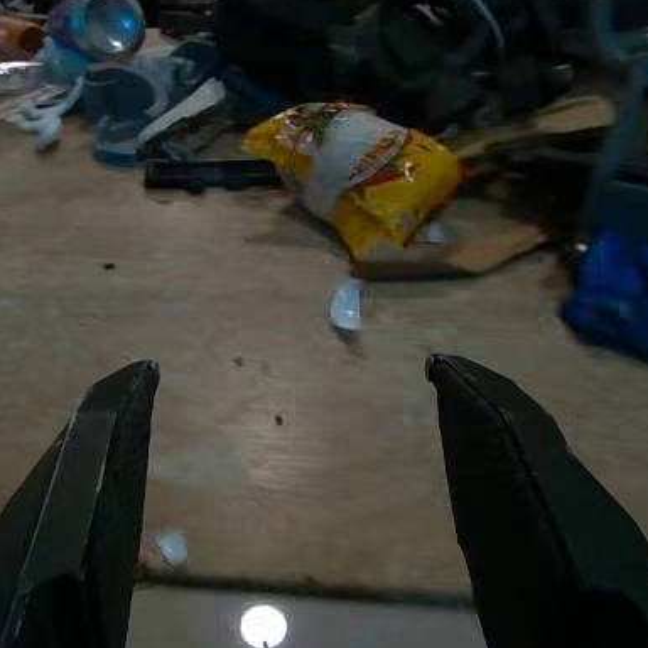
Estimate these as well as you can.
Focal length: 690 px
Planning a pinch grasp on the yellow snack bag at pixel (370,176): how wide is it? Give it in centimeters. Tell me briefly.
To grasp the yellow snack bag at pixel (370,176), the gripper must open about 6.1 cm.
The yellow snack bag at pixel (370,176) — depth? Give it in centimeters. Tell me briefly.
The yellow snack bag at pixel (370,176) sits 34.6 cm from the camera.
